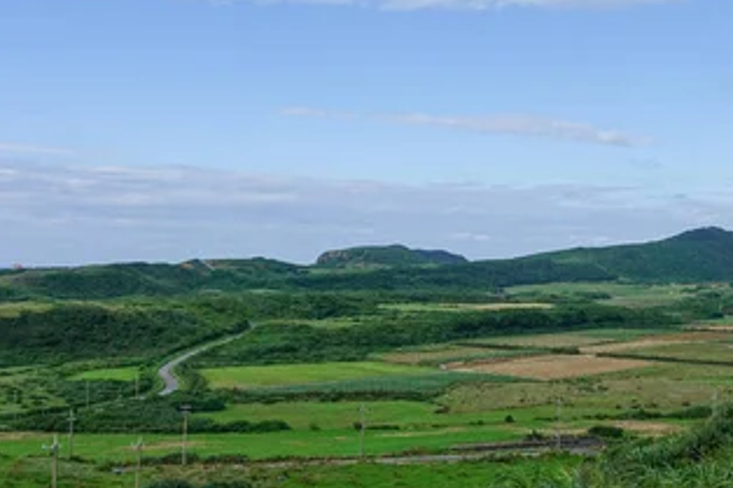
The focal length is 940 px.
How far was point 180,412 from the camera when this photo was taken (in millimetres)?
79936

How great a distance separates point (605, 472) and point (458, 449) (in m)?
39.9

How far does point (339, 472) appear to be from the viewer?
2004 inches

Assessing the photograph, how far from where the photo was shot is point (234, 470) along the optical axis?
53.5m

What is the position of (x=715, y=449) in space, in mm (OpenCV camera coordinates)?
(9566, 5655, 24865)

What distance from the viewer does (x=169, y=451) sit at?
6334 centimetres

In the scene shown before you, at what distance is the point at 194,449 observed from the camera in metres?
63.7

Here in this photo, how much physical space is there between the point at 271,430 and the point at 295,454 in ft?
42.0

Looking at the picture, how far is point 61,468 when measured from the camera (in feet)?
183

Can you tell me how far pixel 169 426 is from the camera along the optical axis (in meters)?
76.0

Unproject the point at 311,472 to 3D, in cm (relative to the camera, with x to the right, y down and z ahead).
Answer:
(-292, 1252, 5164)

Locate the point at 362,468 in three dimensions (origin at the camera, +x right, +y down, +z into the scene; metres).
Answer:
(-0.13, 12.42, 52.03)

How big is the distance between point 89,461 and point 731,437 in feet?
149

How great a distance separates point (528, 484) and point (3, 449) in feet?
194

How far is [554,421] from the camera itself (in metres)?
69.5

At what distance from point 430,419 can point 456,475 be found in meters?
24.9

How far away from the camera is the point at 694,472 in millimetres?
17258

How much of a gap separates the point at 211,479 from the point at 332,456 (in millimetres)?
12309
